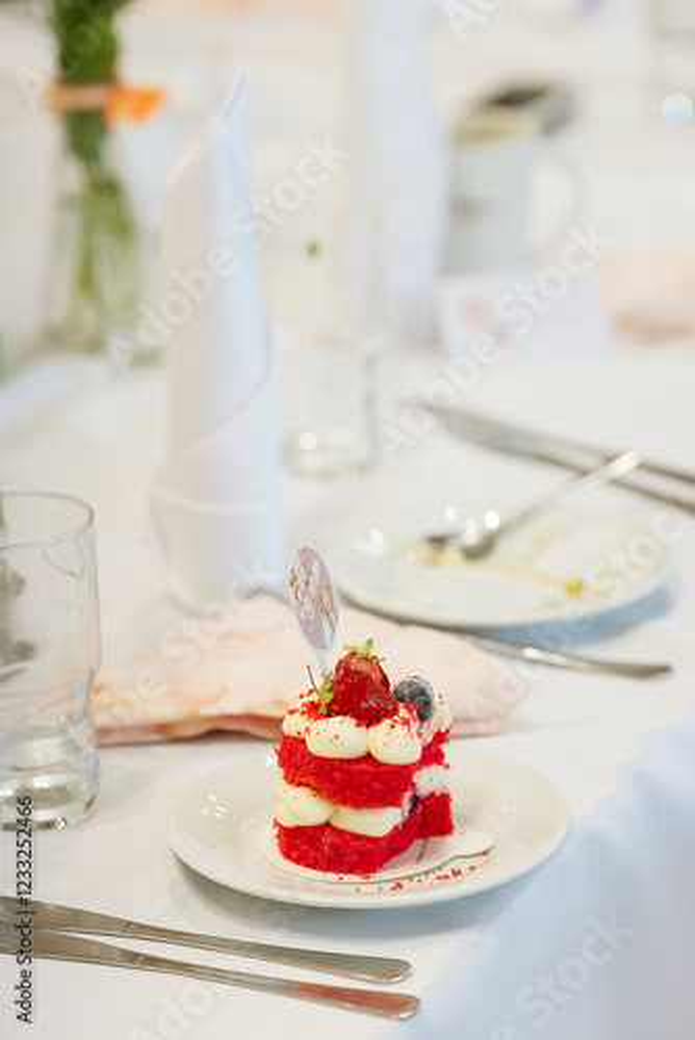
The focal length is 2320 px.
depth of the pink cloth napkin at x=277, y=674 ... 103.6 cm
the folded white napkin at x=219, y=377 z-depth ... 113.1 cm
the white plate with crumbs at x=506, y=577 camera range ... 115.6 cm
